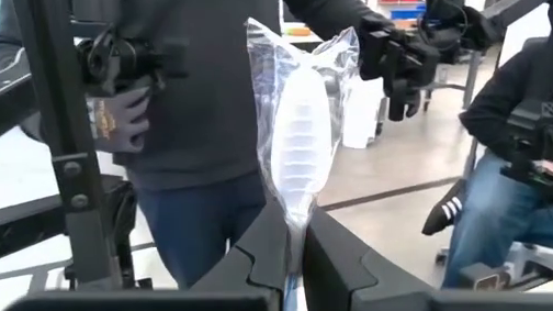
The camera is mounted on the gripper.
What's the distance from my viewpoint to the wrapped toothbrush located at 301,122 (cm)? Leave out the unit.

8.6

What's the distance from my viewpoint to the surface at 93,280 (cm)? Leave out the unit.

20.2

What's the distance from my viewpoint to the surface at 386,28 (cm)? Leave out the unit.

63.5

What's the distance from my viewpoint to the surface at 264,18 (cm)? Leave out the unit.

66.3

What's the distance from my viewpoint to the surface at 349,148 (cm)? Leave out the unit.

335.6

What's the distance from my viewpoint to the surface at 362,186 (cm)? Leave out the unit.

270.5

